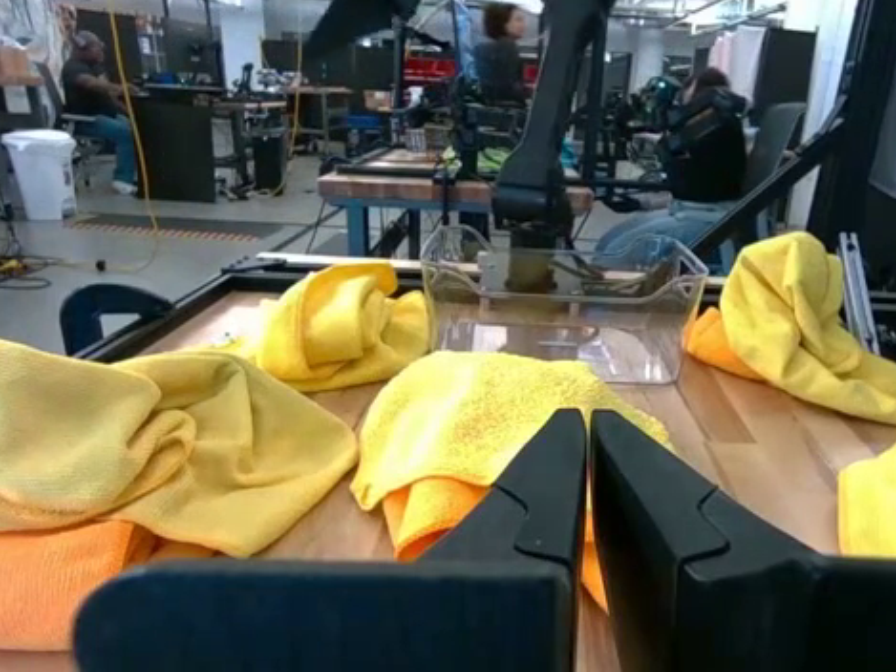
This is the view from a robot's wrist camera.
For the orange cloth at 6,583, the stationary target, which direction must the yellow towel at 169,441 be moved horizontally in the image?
Left.
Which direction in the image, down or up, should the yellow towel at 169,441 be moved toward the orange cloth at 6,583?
Down.
